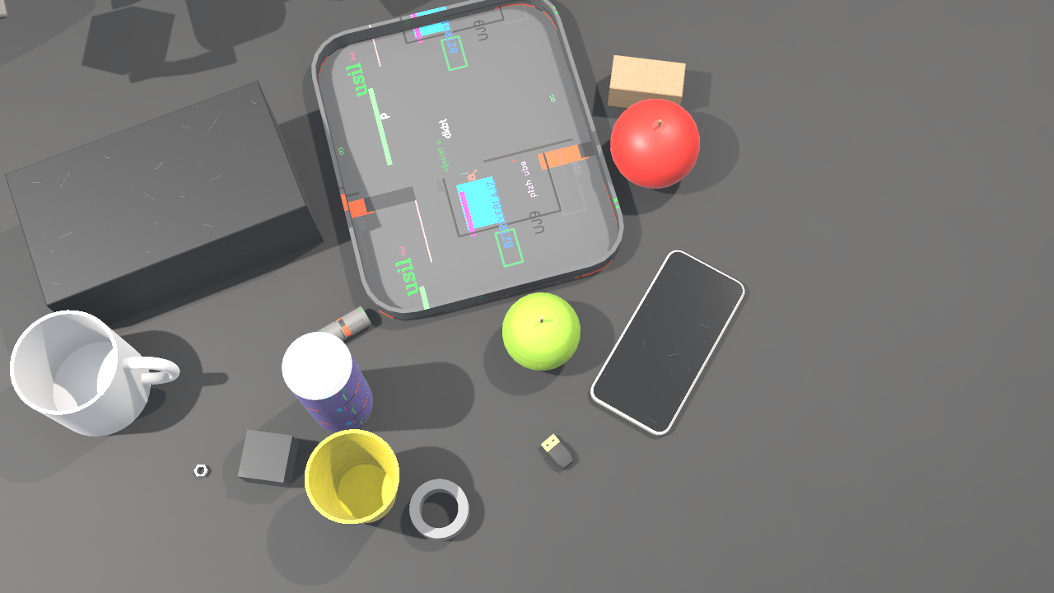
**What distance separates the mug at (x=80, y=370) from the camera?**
About 42.2 inches.

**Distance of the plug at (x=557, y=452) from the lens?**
About 41.0 inches.

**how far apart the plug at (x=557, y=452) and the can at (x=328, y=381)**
About 8.5 inches.

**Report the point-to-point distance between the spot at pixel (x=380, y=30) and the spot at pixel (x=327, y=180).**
About 6.0 inches.

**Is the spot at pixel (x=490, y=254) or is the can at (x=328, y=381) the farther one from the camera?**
The spot at pixel (x=490, y=254).

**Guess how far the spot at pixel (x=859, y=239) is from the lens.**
About 43.6 inches.

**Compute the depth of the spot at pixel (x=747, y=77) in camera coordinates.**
About 45.5 inches.

